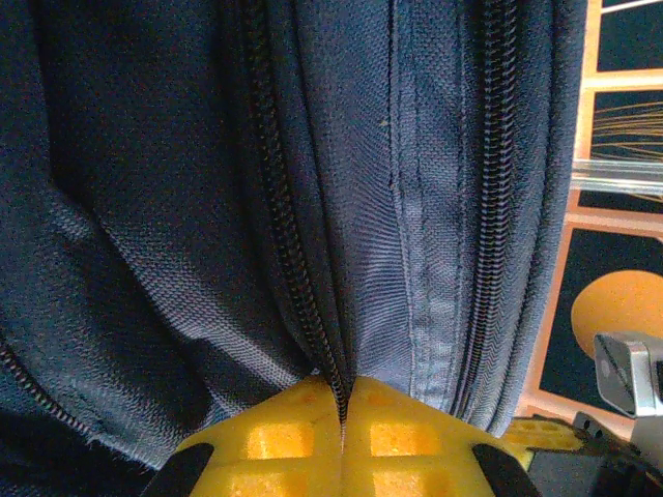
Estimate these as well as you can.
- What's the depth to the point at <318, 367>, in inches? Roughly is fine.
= 4
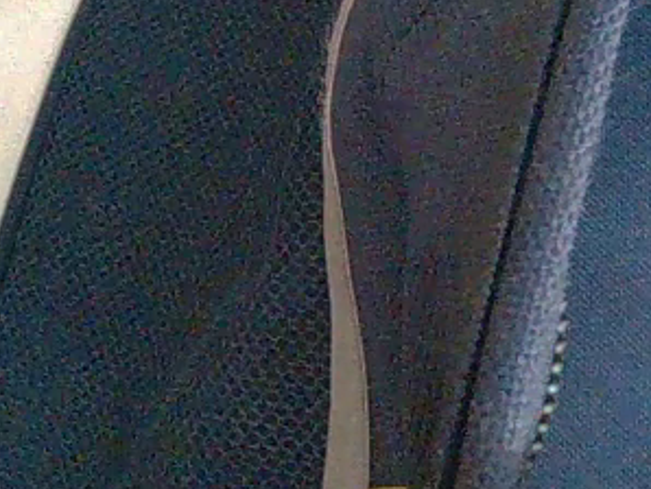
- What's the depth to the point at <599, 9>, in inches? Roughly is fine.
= 3
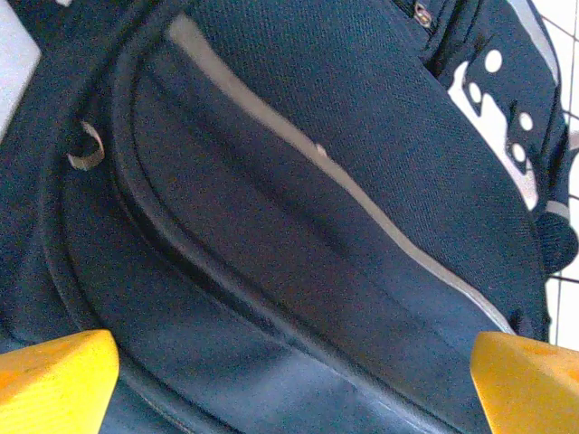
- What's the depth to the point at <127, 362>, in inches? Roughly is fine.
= 4
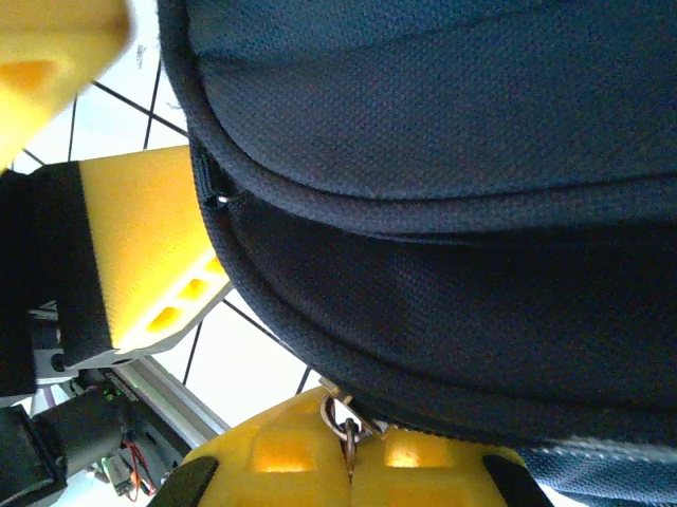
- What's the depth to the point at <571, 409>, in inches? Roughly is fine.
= 2
